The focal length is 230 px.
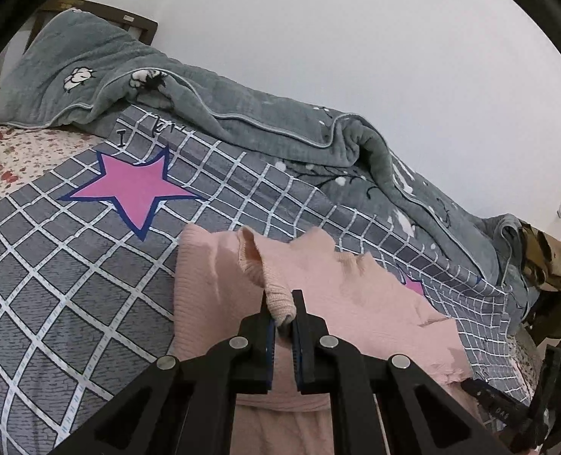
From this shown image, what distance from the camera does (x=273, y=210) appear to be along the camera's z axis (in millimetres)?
362

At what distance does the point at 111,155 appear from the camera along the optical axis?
26.4 centimetres

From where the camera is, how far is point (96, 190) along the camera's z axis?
0.20 metres

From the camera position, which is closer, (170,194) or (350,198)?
(170,194)

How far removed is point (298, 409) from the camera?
4.48 inches

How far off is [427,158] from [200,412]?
91.3cm

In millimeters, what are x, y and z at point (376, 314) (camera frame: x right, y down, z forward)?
(116, 104, 251)

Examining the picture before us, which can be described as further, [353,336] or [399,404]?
[353,336]

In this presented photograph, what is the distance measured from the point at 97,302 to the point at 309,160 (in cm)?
37.7

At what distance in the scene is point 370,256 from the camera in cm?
35.2

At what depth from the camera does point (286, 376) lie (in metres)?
0.13

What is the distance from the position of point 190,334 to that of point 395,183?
46.0 centimetres

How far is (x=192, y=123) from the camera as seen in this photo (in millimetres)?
337

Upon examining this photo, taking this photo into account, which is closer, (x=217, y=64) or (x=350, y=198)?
(x=350, y=198)

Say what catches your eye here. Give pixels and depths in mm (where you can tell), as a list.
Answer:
- brown camouflage garment (550, 266)
- pink knit sweater (345, 300): 249 mm
- grey checked bedsheet (76, 277)
- wooden headboard (106, 14)
- rumpled grey-green quilt (247, 99): 408 mm

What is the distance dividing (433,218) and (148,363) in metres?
0.55

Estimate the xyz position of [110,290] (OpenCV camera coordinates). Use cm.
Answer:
(-12.3, 4.4, 13.2)

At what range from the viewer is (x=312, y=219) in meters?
0.38
